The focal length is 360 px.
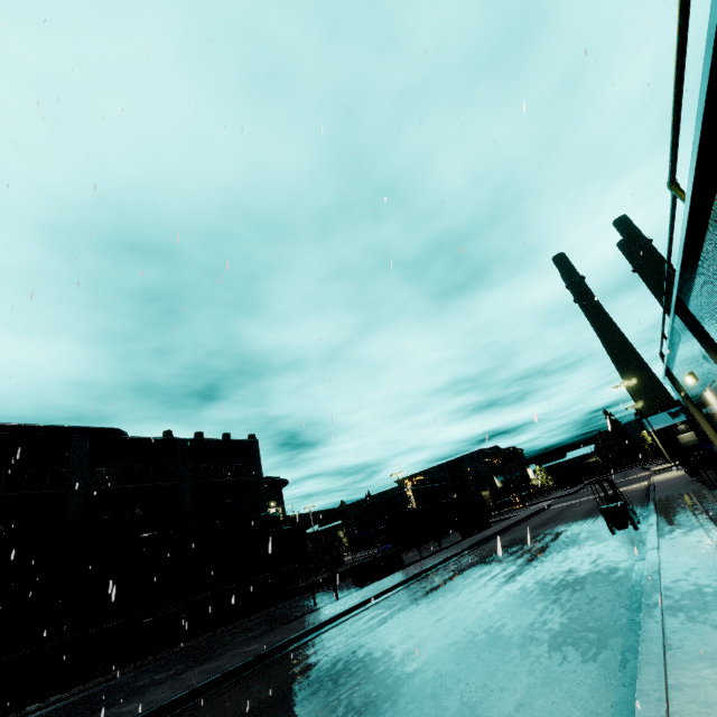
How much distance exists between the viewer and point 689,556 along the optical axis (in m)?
9.03

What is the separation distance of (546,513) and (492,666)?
36.1 m

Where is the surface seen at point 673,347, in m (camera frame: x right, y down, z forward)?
(8.80, -0.30, 10.01)

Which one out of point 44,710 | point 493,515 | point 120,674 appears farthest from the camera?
point 493,515

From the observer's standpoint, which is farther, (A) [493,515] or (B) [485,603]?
(A) [493,515]

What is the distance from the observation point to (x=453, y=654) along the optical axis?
316 inches

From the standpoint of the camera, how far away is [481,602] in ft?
37.9

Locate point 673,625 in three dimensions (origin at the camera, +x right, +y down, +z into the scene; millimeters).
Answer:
(5103, 4323, 5801)

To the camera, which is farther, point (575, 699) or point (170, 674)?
point (170, 674)

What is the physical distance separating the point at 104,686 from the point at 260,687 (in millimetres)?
11120

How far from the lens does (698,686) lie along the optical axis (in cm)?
422

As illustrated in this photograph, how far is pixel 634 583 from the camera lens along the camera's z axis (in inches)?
351

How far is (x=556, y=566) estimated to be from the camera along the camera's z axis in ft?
43.9

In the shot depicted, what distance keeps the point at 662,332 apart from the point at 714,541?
623cm

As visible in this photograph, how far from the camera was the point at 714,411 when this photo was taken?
10680 mm

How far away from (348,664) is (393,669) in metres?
1.82

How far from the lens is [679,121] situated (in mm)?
4273

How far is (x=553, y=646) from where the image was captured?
6.96m

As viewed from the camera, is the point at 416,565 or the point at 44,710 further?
the point at 416,565

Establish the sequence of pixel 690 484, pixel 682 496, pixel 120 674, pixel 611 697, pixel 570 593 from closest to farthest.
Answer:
pixel 611 697, pixel 570 593, pixel 120 674, pixel 682 496, pixel 690 484

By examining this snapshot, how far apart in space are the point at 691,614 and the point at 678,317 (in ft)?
17.8

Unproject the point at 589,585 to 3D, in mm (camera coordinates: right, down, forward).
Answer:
(6468, 6343, 10023)

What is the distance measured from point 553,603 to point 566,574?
10.1 feet
